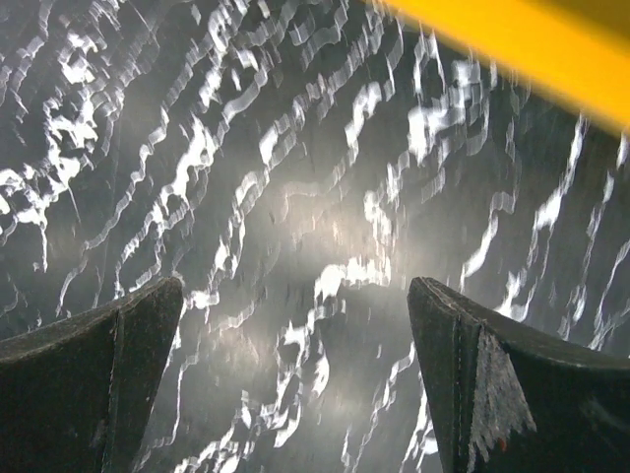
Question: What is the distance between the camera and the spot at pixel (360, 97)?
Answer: 330 mm

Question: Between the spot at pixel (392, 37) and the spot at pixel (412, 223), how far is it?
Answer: 162 mm

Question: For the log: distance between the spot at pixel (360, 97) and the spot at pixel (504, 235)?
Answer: 167 mm

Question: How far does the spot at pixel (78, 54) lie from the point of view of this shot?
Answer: 336 mm

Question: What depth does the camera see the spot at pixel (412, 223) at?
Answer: 322 mm

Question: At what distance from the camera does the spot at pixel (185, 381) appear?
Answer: 317 mm

